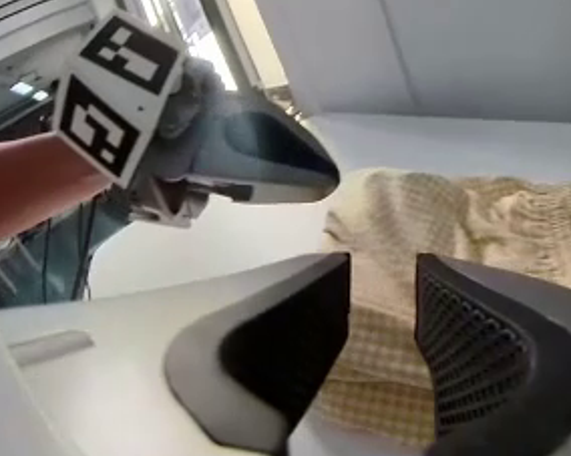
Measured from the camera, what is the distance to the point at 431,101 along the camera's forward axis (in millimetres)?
469

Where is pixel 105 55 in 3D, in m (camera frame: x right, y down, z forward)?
(-0.115, -0.091, 0.161)

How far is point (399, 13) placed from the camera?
1.288 feet

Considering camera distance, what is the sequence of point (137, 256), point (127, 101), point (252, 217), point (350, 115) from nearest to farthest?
1. point (127, 101)
2. point (252, 217)
3. point (137, 256)
4. point (350, 115)

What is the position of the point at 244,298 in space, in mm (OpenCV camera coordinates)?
(-10, 17, 81)

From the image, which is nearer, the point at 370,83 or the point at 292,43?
the point at 370,83

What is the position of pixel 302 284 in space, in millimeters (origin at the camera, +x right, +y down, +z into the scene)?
(5, 16, 93)

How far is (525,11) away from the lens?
0.237 m

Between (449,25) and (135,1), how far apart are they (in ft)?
10.915

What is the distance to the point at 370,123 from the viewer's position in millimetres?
538

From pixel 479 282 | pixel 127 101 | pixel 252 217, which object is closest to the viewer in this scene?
pixel 479 282

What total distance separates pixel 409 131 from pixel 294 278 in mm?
422

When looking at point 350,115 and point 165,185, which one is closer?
point 165,185

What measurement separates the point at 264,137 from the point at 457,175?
0.692 feet

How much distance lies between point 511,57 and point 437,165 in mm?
206

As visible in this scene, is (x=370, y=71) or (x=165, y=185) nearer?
(x=165, y=185)

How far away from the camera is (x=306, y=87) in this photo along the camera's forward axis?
28.50 inches

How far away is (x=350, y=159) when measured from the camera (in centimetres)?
45.9

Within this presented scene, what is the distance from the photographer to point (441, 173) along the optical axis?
0.316 meters

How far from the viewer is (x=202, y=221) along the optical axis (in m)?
0.515

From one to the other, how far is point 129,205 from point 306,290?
18.5 cm

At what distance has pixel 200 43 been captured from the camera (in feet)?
6.000

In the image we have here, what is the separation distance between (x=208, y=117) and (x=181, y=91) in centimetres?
2.6
